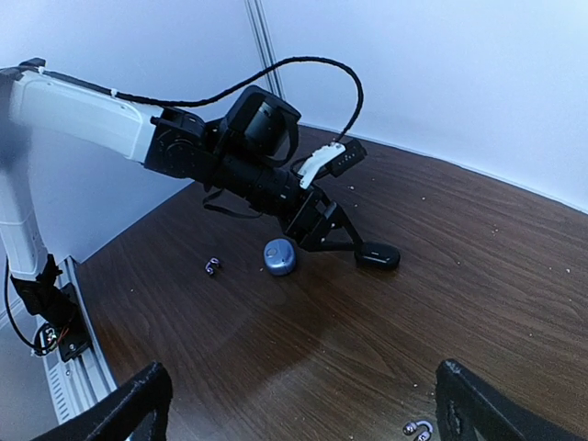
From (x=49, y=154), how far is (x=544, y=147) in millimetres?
997

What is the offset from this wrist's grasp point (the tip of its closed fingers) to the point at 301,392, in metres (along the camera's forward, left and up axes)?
(0.226, -0.002, -0.144)

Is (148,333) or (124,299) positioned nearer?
(148,333)

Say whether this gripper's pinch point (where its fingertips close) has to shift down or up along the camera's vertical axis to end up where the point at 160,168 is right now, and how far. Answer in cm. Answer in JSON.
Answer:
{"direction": "up", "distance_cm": 10.8}

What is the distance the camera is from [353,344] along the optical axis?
1.159 ft

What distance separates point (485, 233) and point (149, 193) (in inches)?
29.58

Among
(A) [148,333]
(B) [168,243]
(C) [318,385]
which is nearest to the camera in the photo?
(C) [318,385]

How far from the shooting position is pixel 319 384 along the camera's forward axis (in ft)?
1.05

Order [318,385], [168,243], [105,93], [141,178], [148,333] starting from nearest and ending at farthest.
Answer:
[105,93] → [318,385] → [148,333] → [168,243] → [141,178]

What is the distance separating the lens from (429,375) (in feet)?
0.98

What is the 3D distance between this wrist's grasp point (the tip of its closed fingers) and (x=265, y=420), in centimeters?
27.1

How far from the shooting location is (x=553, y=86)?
0.37 m

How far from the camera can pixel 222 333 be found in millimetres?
400

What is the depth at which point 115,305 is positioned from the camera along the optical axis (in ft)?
1.55

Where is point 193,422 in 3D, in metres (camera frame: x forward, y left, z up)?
(0.305, 0.126, -0.245)

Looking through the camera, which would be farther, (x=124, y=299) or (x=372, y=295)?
(x=124, y=299)

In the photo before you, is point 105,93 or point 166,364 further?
point 166,364

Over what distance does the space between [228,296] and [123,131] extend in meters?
0.28

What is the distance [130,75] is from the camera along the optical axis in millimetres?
592

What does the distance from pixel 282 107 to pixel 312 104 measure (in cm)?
55.1

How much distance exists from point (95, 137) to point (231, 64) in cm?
59.8

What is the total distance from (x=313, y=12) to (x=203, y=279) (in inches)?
25.20

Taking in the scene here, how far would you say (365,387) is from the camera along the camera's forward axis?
30.8 cm

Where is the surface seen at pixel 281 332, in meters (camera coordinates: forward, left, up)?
(0.386, 0.022, -0.147)

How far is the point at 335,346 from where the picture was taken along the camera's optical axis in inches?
14.00

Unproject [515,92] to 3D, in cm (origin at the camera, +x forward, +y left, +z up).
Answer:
(42.8, -38.6, 22.4)

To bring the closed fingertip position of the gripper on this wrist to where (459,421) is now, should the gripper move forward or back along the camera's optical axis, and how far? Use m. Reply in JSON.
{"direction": "back", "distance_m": 0.018}
